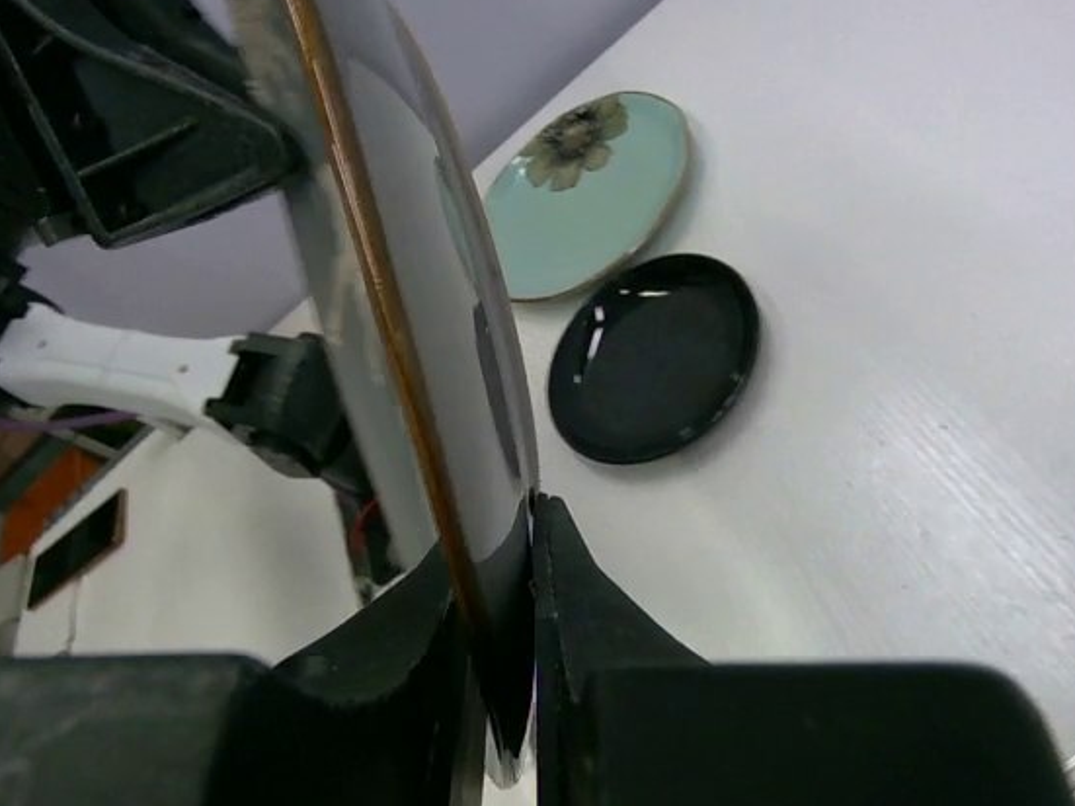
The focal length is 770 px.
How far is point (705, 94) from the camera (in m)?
0.588
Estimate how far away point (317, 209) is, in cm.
23.4
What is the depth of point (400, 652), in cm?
7.6
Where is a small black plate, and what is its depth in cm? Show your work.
Position in the image: (652, 362)
Edges: (570, 443), (738, 275)
Span in the image = √((738 − 570)² + (443 − 275)²) = 238 px
True span ≈ 14.7 cm
Depth = focal length × true span / span in the image = 770 × 14.7 / 238 = 47.6 cm
